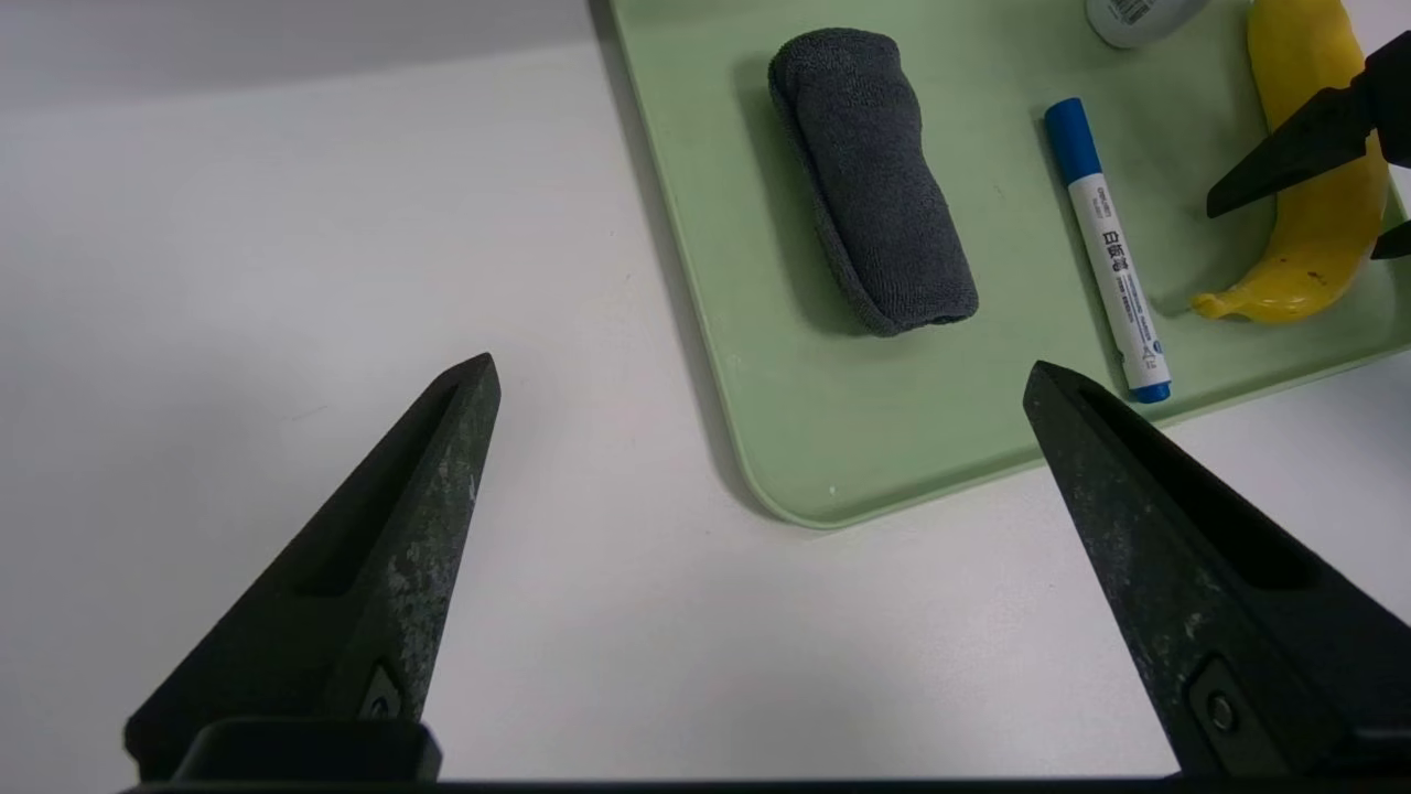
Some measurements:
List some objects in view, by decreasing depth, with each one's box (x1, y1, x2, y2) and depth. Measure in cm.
blue and white marker: [1045, 97, 1171, 404], 31.2 cm
green tray: [614, 0, 1411, 528], 29.1 cm
dark gray cloth: [768, 29, 978, 336], 27.3 cm

